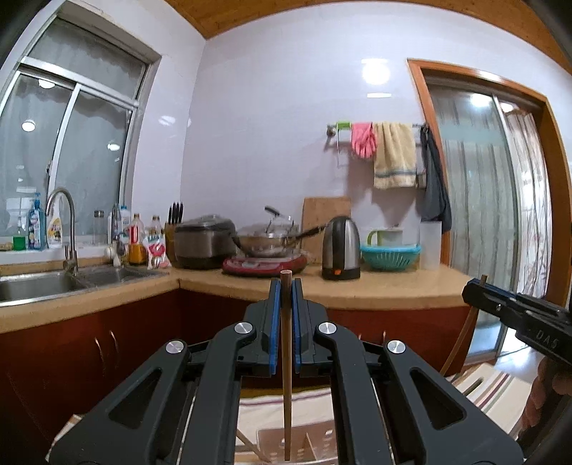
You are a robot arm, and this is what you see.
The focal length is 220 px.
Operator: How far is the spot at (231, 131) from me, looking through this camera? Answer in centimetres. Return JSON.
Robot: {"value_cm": 137.4}
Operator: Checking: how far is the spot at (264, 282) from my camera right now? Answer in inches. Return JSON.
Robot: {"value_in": 30.0}
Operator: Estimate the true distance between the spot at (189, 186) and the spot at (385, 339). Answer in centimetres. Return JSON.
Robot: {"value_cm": 152.8}
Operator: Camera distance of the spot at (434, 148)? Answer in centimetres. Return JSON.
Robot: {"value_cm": 89.8}
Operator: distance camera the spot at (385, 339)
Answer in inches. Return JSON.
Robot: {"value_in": 21.6}
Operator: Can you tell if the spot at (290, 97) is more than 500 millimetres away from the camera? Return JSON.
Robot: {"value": true}
